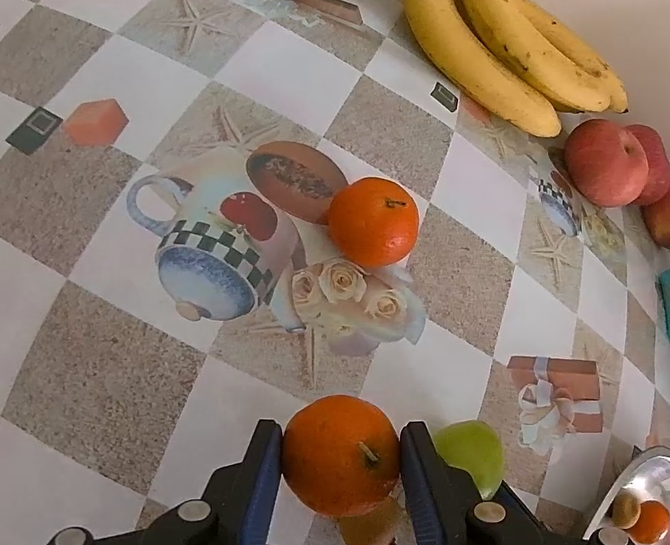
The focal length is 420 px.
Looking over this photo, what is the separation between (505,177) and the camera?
26.0cm

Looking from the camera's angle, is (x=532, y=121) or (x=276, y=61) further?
(x=532, y=121)

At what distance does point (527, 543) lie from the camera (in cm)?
5.9

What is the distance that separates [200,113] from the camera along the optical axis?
0.625 feet

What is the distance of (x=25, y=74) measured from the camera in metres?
0.16

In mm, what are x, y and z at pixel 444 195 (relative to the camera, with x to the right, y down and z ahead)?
(62, -45, 232)

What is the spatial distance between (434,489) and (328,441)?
34 millimetres

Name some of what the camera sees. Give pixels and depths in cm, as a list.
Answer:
- small brown fruit [370,531]: 14.5 cm

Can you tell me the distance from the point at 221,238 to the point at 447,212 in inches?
4.91

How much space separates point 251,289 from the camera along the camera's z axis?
0.573 feet

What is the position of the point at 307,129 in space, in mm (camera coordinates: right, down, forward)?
(-14, -75, 211)

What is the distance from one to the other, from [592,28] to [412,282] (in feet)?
1.09

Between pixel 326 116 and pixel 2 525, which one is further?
pixel 326 116

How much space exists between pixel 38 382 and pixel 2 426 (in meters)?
0.02

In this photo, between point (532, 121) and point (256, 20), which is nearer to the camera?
point (256, 20)

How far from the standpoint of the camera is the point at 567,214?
0.28 metres

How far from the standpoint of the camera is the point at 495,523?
6.6cm

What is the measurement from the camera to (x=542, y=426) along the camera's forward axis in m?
0.21
